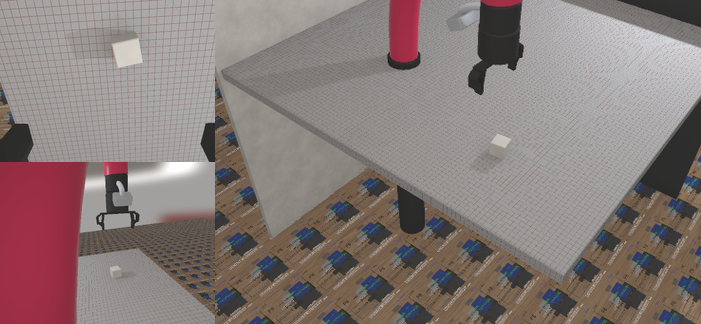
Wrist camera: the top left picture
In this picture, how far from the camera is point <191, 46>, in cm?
about 29.3cm
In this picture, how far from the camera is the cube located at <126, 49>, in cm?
about 25.8cm
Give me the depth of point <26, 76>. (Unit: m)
about 0.316m
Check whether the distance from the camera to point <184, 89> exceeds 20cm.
yep
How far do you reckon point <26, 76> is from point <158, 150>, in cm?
about 28.1cm
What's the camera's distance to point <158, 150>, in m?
about 0.395m
